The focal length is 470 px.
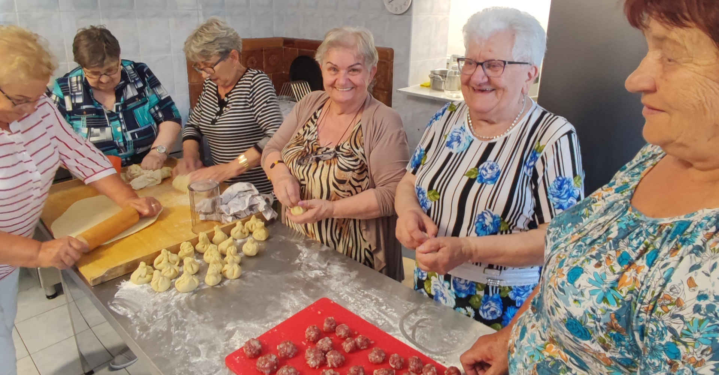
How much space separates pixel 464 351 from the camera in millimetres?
1177

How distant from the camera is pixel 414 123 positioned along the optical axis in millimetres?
3488

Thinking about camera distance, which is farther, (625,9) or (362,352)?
(362,352)

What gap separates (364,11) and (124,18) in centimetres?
165

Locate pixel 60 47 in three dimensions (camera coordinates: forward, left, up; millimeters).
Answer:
(2881, 1828, 854)

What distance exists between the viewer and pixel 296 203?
1714 mm

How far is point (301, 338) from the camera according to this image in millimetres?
1225

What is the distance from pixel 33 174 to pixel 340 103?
105cm

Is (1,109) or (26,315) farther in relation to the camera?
(26,315)

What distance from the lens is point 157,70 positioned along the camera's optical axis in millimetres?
3309

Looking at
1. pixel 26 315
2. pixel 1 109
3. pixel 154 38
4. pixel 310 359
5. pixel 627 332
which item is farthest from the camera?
pixel 154 38

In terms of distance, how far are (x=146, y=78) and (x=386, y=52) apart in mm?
1682

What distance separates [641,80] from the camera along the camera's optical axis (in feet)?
2.18

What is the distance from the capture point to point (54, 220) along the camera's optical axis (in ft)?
5.96

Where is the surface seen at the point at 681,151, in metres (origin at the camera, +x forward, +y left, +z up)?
(0.66, -0.45, 0.05)

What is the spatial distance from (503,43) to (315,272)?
883 millimetres

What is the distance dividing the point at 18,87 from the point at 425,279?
52.8 inches

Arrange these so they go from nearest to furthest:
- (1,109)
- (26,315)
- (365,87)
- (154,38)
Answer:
1. (1,109)
2. (365,87)
3. (26,315)
4. (154,38)

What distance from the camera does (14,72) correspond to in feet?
4.33

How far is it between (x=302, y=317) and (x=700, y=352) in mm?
920

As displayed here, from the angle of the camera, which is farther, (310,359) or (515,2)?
(515,2)

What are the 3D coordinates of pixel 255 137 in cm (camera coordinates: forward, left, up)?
(237, 52, 25)

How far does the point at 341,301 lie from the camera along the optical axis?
4.51 feet
